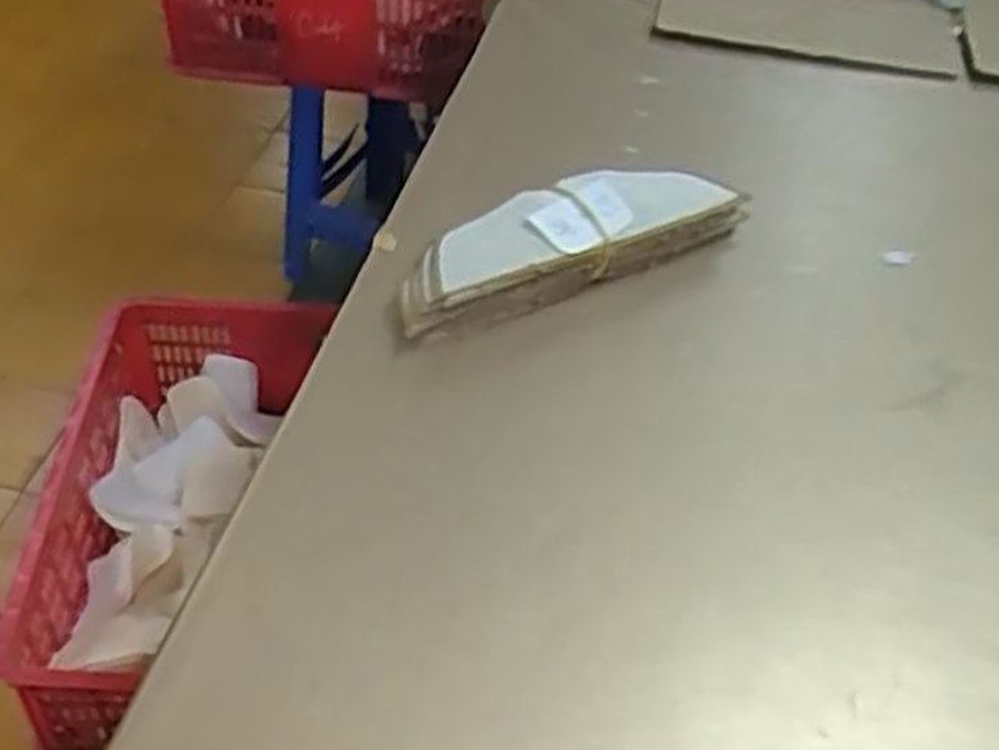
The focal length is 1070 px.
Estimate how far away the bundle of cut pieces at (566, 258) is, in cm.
54.3
